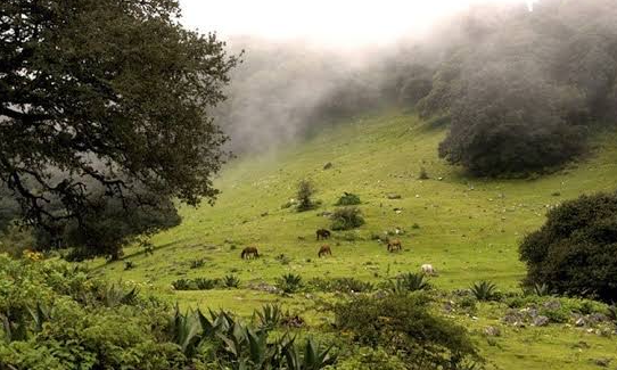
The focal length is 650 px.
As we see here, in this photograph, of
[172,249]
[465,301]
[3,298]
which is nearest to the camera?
[3,298]

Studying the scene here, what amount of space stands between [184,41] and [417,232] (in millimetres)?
27224

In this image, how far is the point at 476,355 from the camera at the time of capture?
38.7 ft

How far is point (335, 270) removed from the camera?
3007 centimetres

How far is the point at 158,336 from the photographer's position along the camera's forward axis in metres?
10.2

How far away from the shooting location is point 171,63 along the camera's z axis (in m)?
13.8

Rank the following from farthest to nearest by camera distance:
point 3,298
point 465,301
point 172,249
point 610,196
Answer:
point 172,249
point 610,196
point 465,301
point 3,298

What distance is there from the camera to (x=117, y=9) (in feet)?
46.3

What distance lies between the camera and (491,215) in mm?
43292

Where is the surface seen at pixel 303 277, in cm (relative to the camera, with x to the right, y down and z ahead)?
(-22, 399, 2811)

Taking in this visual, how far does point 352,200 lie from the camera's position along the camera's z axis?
153 ft

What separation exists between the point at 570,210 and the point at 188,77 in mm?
20108

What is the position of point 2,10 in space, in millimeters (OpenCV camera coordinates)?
(-5582, -3179, 11989)

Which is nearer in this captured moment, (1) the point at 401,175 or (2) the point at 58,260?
(2) the point at 58,260

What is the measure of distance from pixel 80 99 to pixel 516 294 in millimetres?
17817

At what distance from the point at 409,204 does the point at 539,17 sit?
4161 centimetres

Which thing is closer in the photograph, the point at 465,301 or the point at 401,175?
the point at 465,301

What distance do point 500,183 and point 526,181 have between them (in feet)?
6.85

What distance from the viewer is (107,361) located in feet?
27.0

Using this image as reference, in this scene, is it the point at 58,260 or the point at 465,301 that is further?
the point at 465,301

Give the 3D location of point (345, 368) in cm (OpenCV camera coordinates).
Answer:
(46, 227, 804)

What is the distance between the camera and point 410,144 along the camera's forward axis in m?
72.0

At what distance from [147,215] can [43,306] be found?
36.1 metres
